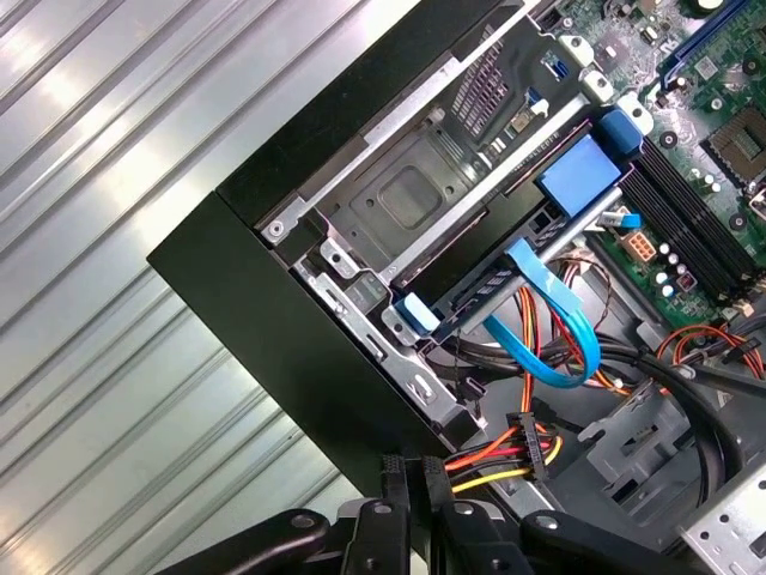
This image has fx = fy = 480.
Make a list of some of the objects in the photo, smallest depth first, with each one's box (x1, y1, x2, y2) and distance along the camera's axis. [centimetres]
1. black RAM module: [622, 140, 760, 302], 31.8 cm
2. green motherboard: [554, 0, 766, 327], 31.9 cm

